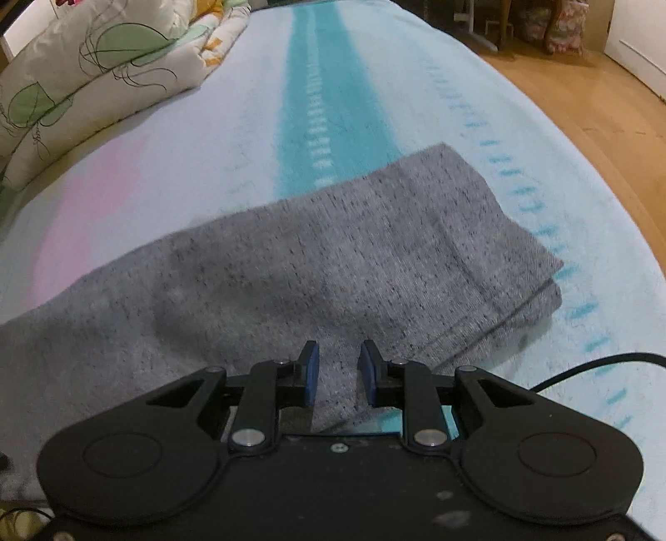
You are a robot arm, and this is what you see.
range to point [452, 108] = 267 millimeters.
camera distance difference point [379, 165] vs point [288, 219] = 38 millimeters.
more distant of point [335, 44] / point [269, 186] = Point [335, 44].
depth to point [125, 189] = 282 millimeters.
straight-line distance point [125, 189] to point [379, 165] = 283 millimeters.
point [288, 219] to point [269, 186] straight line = 61 millimeters.
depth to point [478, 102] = 271 millimeters.
